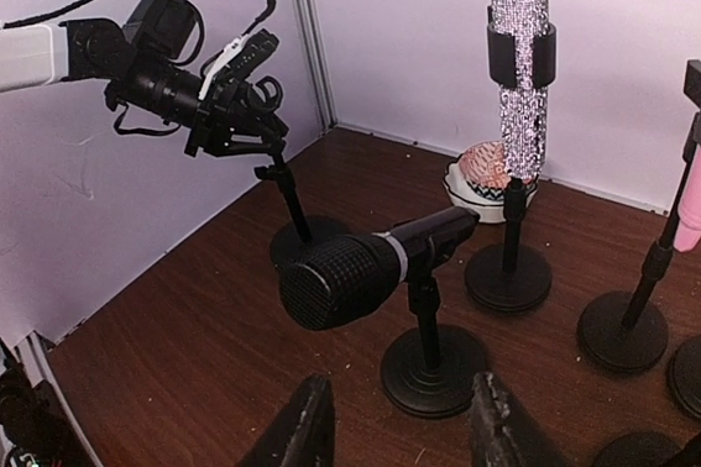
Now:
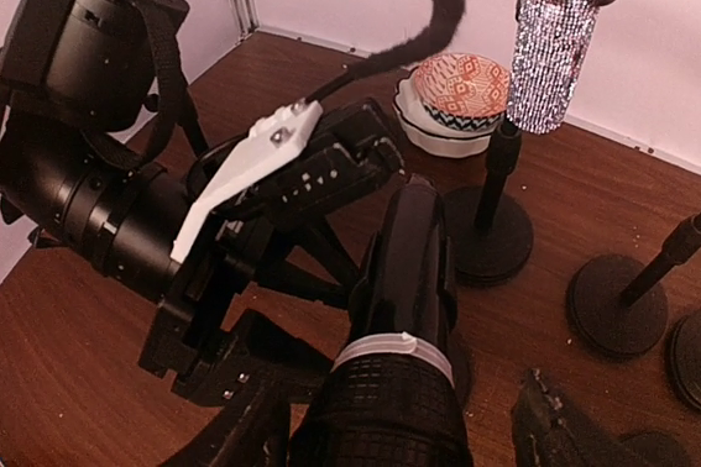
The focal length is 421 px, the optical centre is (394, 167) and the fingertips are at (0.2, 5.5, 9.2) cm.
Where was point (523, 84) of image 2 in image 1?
[508, 145]
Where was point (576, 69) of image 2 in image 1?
[539, 132]
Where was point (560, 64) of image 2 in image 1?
[525, 129]
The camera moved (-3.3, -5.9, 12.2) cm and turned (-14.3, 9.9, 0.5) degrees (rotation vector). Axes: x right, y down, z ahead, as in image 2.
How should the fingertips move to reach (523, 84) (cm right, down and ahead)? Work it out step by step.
In image 1: (508, 145)
Lens distortion: small
Without the rotation = (508, 145) rotated by (14.3, -9.9, -0.5) degrees = (435, 37)
Shift in x = 435 - 523 = -88 px
Pixels from centre = 435 - 394 = 41 px
Depth = (focal length · move right - pixels from centre · move ahead) / shift = (421 · (-3.3) - 41 · 12.2) / (-88) = (-1389.3 - 500.2) / (-88) = -1889.5 / (-88) = 21.5 cm
Right of the camera ≈ 6.9 cm
Down from the camera ≈ -4.4 cm
Offset = (right, down, depth) - fingertips = (6.9, -4.4, 21.5) - (0.2, 5.5, 9.2) = (6.7, -9.9, 12.3) cm
Would the fingertips close on that exact spot? no
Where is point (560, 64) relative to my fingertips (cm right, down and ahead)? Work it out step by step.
In image 1: (525, 129)
Lens distortion: large, but it has little effect on this depth
Without the rotation = (525, 129) rotated by (14.3, -9.9, -0.5) degrees = (452, 21)
Shift in x = 452 - 560 = -108 px
Pixels from centre = 452 - 394 = 58 px
Depth = (focal length · move right - pixels from centre · move ahead) / shift = (421 · (-3.3) - 58 · 12.2) / (-108) = (-1389.3 - 707.6) / (-108) = -2096.9 / (-108) = 19.4 cm
Right of the camera ≈ 8.3 cm
Down from the camera ≈ -5.1 cm
Offset = (right, down, depth) - fingertips = (8.3, -5.1, 19.4) - (0.2, 5.5, 9.2) = (8.1, -10.6, 10.2) cm
Would the fingertips close on that exact spot? no
